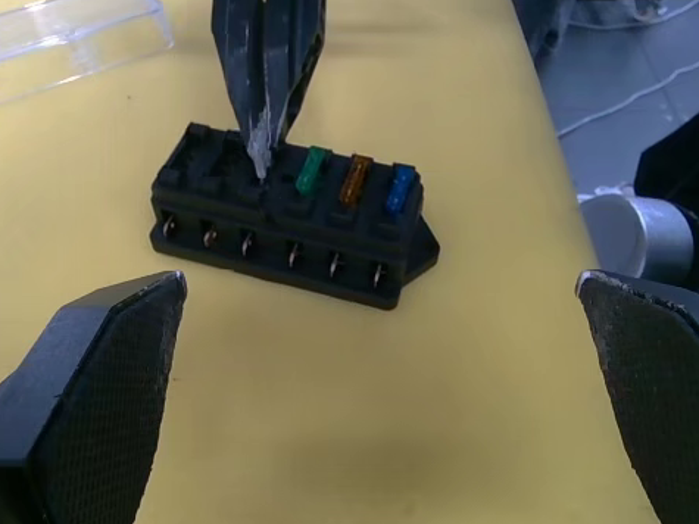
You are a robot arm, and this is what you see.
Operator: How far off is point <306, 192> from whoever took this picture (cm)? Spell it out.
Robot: Nineteen centimetres.
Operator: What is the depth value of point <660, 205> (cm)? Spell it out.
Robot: Forty-two centimetres.
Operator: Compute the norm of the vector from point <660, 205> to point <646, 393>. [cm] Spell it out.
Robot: Thirty-nine centimetres.
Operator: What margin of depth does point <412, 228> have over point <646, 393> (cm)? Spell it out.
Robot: Eleven centimetres.
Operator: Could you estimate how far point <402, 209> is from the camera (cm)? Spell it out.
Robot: Nineteen centimetres.
